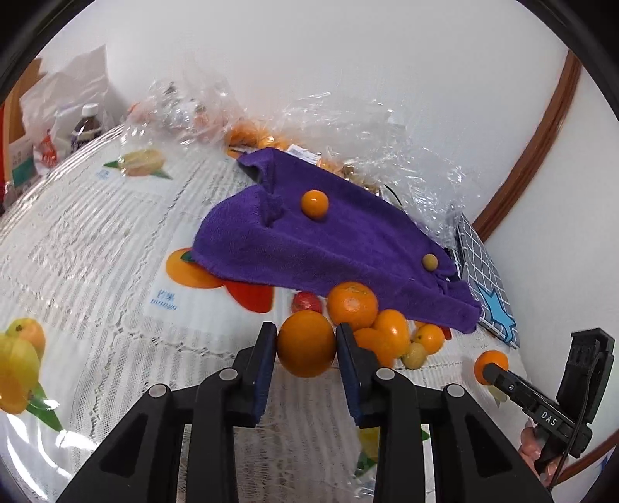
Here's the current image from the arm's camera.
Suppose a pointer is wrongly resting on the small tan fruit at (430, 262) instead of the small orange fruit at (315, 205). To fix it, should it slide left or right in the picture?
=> Left
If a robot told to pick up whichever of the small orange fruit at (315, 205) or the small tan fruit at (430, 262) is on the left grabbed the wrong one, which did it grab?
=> The small tan fruit
